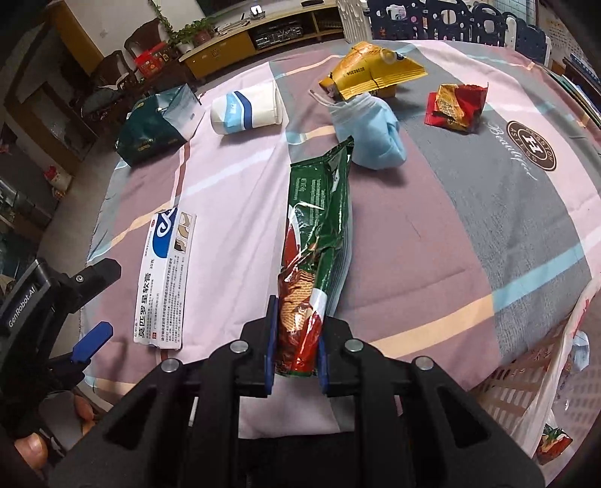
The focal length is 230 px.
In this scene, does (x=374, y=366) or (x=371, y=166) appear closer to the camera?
(x=374, y=366)

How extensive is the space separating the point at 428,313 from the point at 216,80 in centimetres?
231.6

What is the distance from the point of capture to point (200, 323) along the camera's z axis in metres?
0.168

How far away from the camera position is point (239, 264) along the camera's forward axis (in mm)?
178

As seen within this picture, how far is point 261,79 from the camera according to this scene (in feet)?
1.080

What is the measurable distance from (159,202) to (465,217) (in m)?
0.325

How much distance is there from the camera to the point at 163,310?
0.162 metres

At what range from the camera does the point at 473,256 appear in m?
0.130

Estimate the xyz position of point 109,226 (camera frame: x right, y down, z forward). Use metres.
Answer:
(-0.302, -0.027, 0.279)

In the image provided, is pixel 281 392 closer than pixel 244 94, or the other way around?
pixel 281 392

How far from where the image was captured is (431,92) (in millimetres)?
212

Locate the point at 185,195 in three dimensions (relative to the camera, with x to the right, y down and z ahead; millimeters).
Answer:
(-130, -56, 241)

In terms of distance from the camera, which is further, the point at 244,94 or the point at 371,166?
the point at 244,94

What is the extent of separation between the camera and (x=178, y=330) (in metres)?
0.168

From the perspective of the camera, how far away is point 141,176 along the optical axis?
30.3 centimetres

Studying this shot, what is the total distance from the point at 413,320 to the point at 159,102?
1.316 ft

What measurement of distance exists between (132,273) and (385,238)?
0.264 meters
